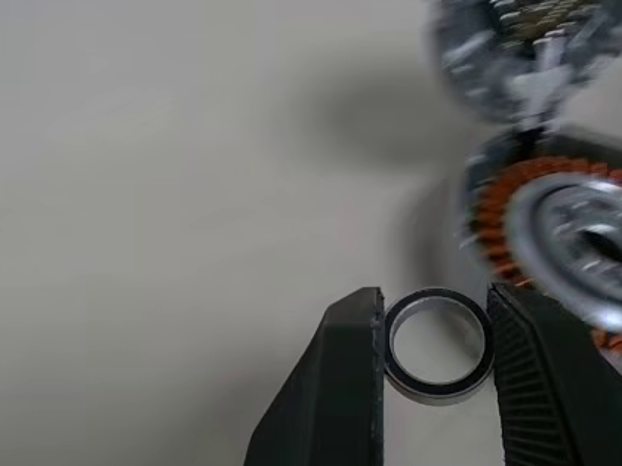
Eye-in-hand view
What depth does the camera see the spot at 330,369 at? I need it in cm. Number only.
7.1
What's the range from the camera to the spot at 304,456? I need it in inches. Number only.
2.4
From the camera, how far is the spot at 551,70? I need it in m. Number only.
0.149
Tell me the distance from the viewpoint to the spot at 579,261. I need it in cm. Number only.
13.6
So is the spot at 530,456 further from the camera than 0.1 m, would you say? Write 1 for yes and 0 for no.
0
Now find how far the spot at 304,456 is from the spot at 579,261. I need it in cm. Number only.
10.1
